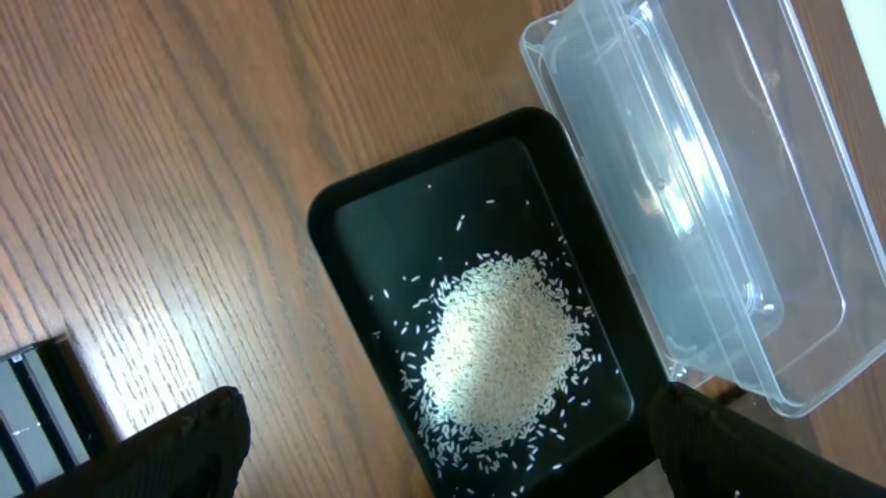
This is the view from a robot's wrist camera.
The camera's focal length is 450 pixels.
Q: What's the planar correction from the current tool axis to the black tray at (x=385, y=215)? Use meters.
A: left by 0.042 m, down by 0.043 m
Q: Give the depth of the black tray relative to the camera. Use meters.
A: 0.312 m
